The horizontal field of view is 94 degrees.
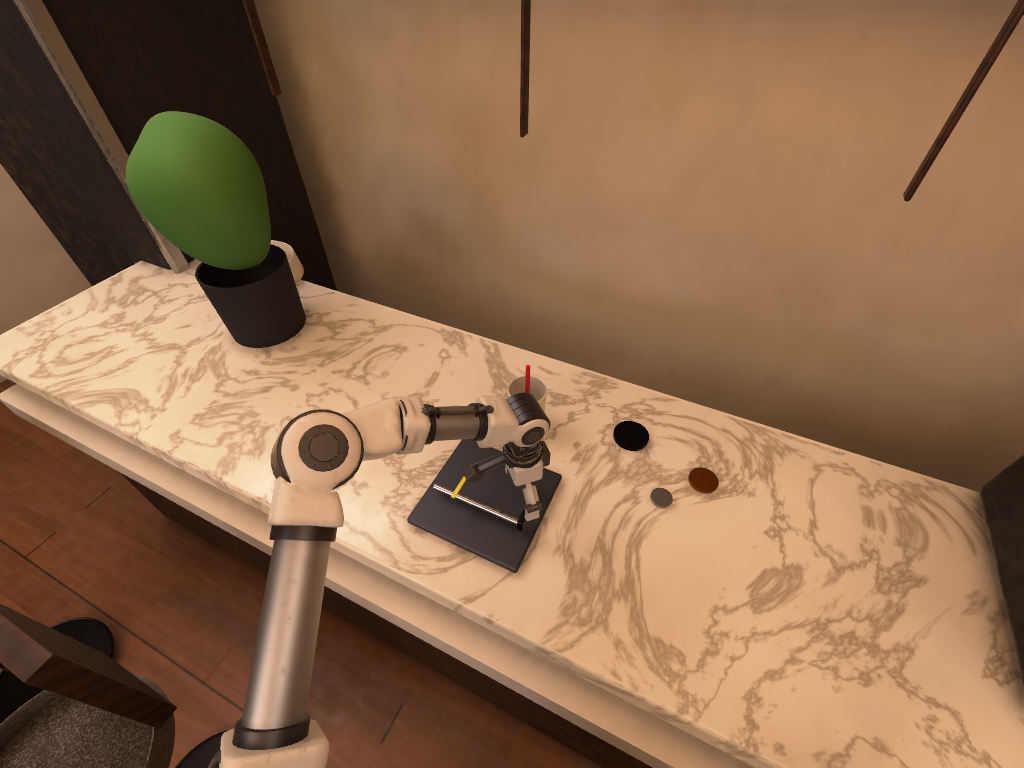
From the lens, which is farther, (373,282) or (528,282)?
(373,282)

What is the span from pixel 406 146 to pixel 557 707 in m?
1.86

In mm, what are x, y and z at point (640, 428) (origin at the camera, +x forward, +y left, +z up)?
(1098, -295, -102)

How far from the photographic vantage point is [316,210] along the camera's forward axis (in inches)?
90.24

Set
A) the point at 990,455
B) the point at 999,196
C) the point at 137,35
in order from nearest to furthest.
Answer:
the point at 999,196 → the point at 137,35 → the point at 990,455

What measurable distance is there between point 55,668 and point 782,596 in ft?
3.80

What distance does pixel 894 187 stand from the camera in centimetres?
127.2

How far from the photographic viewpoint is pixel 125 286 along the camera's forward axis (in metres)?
1.52

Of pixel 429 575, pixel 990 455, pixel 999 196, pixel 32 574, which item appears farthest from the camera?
pixel 32 574

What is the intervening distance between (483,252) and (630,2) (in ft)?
3.22

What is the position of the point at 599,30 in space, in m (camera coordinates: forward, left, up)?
(1.329, -0.243, 0.983)

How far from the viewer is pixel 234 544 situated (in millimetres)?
1701

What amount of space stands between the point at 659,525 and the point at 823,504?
1.135 feet

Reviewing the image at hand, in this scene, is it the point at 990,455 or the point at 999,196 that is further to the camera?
the point at 990,455

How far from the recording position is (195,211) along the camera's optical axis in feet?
3.26

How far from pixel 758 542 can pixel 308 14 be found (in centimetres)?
212.0

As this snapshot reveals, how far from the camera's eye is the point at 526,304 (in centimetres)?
210.2

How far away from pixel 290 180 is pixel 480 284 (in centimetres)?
85.2

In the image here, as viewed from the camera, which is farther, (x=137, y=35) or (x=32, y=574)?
(x=32, y=574)

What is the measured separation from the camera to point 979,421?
5.172 feet

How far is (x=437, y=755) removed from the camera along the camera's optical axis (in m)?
1.45

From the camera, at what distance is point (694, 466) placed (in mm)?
1036

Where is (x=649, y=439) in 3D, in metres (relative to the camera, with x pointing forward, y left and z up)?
(1.088, -0.313, -0.126)
